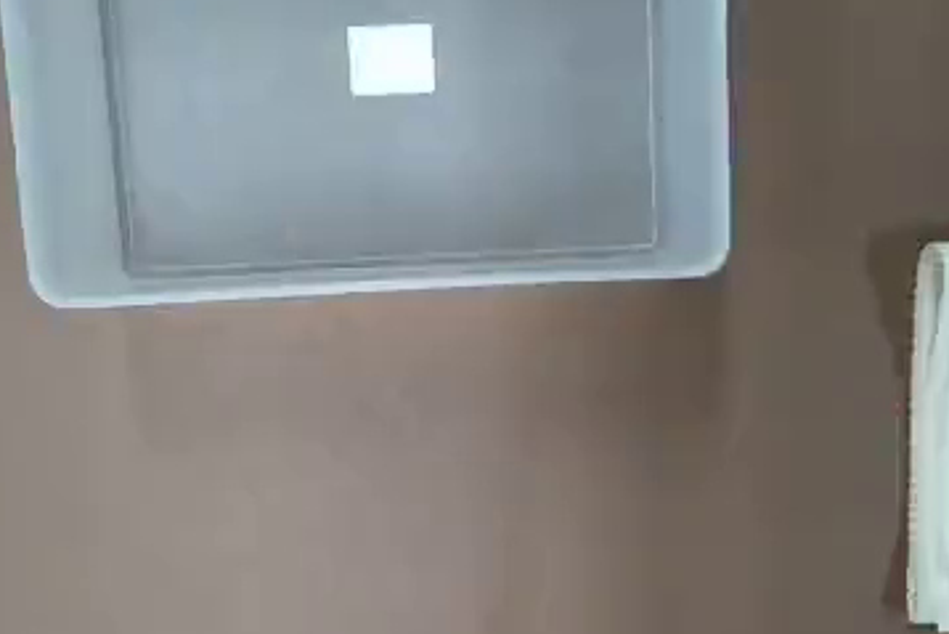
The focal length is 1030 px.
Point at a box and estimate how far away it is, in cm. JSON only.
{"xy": [364, 258], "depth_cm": 57.2}
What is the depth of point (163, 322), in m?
0.571
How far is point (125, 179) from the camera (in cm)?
56.1
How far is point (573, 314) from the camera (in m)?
0.578
